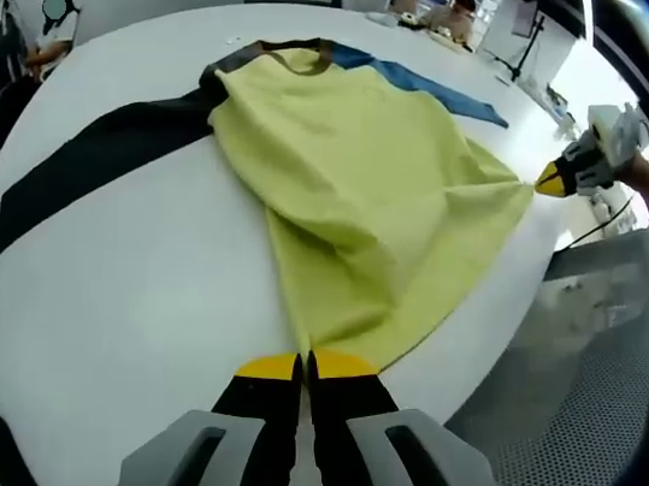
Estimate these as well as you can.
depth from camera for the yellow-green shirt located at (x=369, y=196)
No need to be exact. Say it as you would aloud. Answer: Seven inches
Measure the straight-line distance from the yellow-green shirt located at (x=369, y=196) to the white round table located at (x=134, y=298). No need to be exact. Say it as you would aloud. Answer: Seven inches
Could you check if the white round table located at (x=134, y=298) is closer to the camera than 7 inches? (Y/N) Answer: Y
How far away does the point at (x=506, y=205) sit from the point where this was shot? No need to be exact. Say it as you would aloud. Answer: Nine inches
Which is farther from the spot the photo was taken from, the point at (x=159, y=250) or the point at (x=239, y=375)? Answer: The point at (x=159, y=250)
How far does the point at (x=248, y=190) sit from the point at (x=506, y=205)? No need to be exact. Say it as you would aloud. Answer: Eleven inches
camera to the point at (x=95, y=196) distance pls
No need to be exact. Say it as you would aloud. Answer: Six inches
